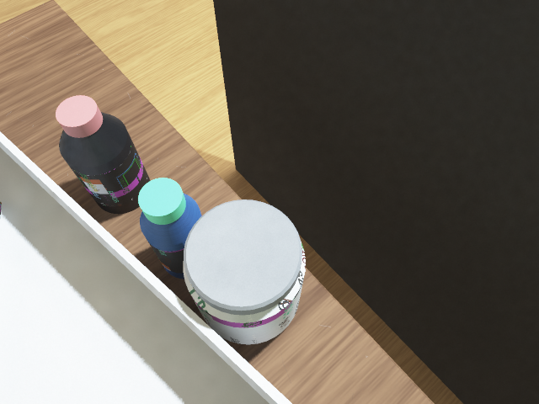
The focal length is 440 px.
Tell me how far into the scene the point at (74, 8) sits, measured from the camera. 154.3 cm
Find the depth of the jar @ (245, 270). 27.8 cm
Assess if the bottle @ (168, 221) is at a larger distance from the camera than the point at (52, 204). No
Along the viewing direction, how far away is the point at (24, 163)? 34.7 cm
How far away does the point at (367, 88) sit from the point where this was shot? 56.6 cm
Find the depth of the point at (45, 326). 35.7 cm
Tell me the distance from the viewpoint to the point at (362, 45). 52.6 cm
